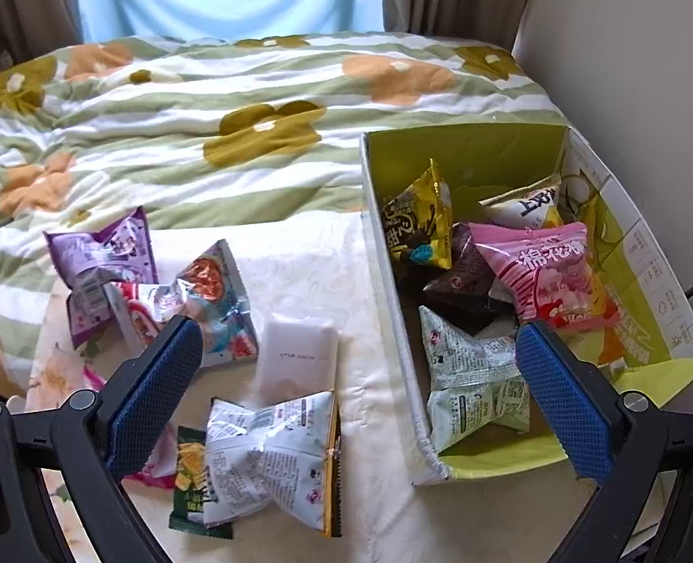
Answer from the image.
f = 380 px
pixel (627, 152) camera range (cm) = 79.1
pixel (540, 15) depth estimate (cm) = 99.8
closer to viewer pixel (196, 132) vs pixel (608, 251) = pixel (608, 251)
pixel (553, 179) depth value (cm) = 41.5
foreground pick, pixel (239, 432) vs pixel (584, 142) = pixel (239, 432)
